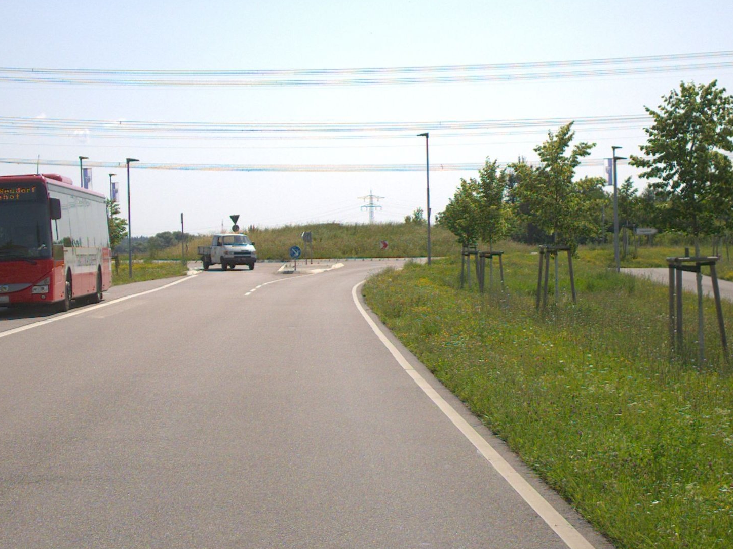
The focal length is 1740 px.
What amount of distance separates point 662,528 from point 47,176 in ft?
97.6

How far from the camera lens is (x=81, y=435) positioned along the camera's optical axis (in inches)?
534

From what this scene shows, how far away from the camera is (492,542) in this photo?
8.87m

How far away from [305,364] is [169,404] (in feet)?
18.0

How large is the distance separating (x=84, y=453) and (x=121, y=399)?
414 cm

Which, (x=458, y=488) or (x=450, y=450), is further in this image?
(x=450, y=450)

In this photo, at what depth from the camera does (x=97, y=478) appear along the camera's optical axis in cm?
1098

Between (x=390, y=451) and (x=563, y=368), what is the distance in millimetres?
6446

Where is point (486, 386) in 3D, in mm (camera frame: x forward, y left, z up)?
(17058, -1177, -1088)

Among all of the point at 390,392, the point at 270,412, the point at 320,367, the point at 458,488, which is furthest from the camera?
the point at 320,367

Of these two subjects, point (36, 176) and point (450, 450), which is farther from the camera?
point (36, 176)

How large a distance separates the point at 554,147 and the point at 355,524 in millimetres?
29438

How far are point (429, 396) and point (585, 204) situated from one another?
21210 millimetres

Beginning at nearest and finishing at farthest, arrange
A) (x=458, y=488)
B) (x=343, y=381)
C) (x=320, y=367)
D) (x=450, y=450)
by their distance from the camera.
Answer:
1. (x=458, y=488)
2. (x=450, y=450)
3. (x=343, y=381)
4. (x=320, y=367)

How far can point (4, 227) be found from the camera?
38132 mm

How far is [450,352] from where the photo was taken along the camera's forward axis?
2258cm

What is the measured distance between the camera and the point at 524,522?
9543 millimetres

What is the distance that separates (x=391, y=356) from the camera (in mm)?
23005

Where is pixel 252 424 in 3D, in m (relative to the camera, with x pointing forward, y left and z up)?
(14.43, 0.95, -1.24)

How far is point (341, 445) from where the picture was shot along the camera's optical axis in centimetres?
1300

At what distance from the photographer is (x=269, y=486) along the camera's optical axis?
1082cm

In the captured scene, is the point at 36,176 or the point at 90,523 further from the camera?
the point at 36,176

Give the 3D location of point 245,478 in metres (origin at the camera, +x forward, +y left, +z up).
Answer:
(11.17, 0.78, -1.31)
